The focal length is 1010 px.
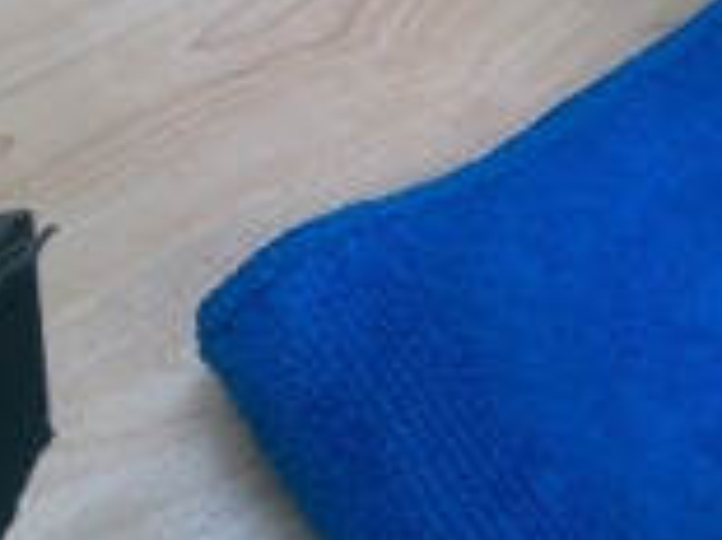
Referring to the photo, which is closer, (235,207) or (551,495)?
(551,495)

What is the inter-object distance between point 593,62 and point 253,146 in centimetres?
6.8

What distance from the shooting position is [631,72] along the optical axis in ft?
0.606

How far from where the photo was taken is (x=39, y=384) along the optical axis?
0.092m

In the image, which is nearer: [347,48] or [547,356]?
[547,356]

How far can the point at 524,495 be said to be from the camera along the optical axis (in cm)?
13.2

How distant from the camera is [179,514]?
0.478 ft

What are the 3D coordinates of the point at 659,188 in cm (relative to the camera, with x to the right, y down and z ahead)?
(5.1, -1.4, 17.8)

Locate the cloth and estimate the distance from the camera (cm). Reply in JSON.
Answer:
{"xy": [612, 425], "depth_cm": 14.8}

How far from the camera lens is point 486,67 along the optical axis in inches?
7.49

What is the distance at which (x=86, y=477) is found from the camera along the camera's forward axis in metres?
0.146

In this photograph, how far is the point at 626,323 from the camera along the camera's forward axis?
0.530 feet

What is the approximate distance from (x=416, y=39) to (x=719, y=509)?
97 mm

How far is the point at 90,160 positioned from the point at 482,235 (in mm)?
67

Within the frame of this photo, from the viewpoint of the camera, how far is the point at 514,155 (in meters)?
0.173

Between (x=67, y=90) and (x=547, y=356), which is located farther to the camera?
(x=67, y=90)

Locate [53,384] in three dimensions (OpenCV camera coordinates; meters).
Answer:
(-0.047, 0.017, 0.152)

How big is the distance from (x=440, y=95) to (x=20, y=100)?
75 millimetres
